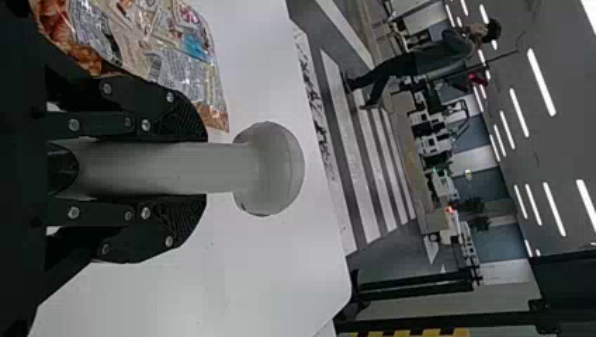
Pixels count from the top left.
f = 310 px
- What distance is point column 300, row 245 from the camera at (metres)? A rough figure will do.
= 0.5
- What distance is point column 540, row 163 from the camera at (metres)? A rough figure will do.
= 6.9
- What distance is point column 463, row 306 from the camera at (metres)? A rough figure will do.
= 2.2
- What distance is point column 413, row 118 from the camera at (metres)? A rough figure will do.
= 8.9
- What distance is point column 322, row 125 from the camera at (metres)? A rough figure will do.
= 2.9
